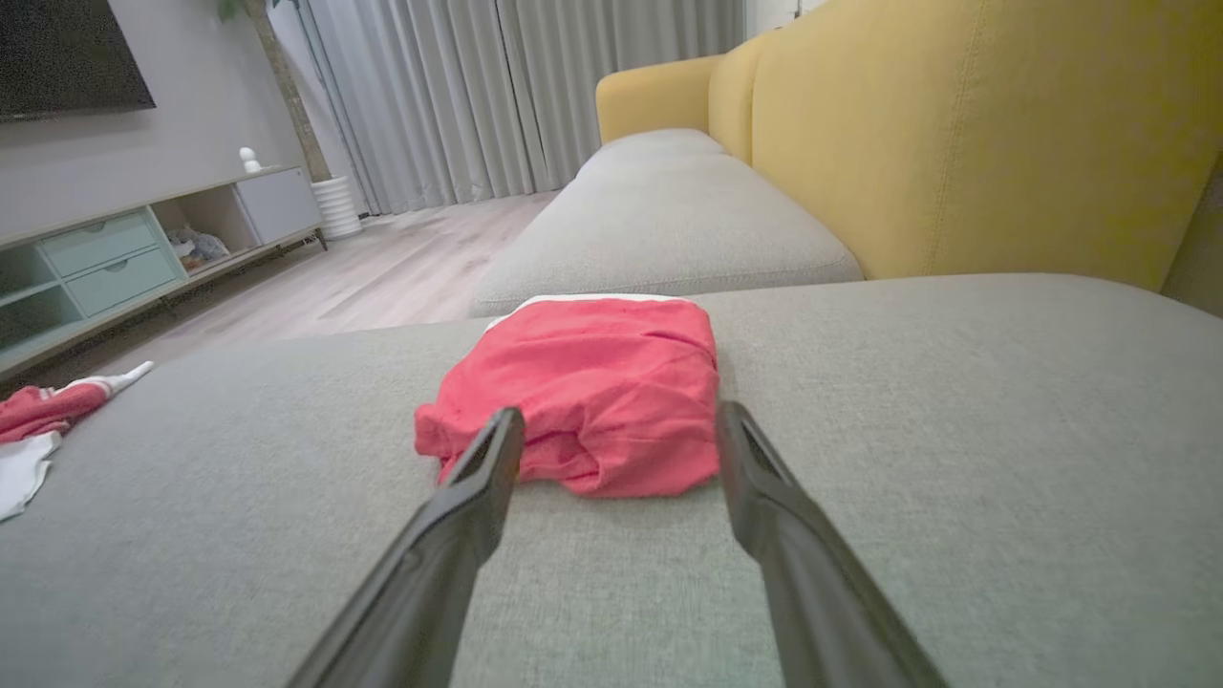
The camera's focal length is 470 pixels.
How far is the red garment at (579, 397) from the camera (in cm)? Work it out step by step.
Real size ~ 14.9 cm
Edges: (439, 396), (716, 399)
Size in pixels = sqrt((716 - 439)**2 + (399 - 396)**2) = 277 px
Depth = focal length * real size / size in pixels = 470 * 14.9 / 277 = 25.3 cm
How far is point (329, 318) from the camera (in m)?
1.753
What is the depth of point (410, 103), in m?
3.395
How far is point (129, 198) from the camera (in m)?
2.064
